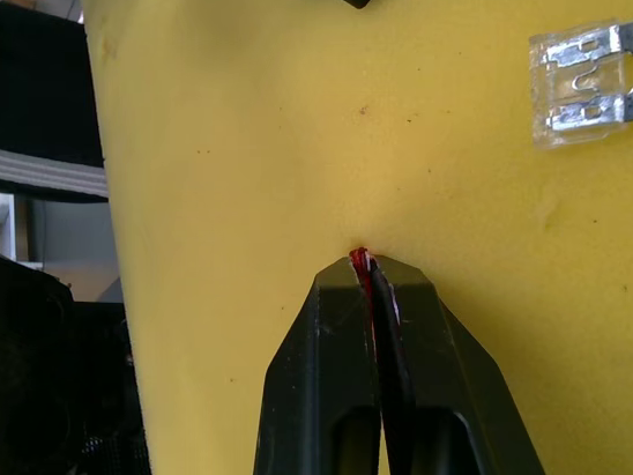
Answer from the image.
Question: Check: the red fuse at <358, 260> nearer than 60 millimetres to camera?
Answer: No.

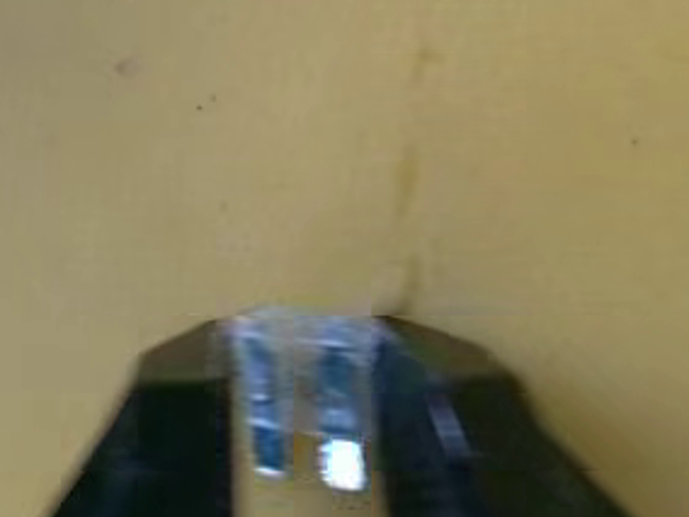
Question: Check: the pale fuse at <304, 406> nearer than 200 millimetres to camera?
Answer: Yes.

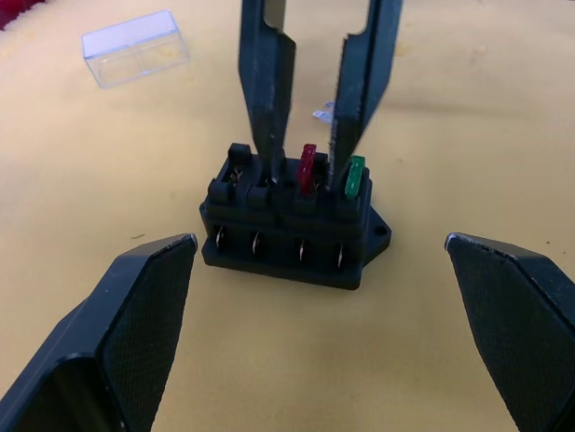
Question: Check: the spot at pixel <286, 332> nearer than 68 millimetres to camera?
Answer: No.

